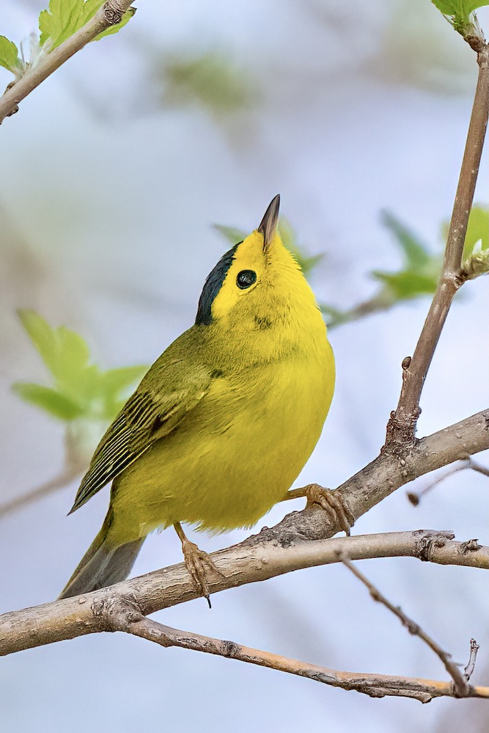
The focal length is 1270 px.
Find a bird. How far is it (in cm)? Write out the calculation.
Location: (215, 415)
Endpoints: (68, 597), (300, 268)
Size in pixels = sqrt((300 - 68)**2 + (597 - 268)**2) = 403 px
Real size ~ 9.1 cm
Depth = focal length * real size / size in pixels = 1270 * 9.1 / 403 = 28.7 cm
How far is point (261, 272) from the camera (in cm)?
29.2
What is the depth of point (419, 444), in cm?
27.0
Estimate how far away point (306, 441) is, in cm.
27.8
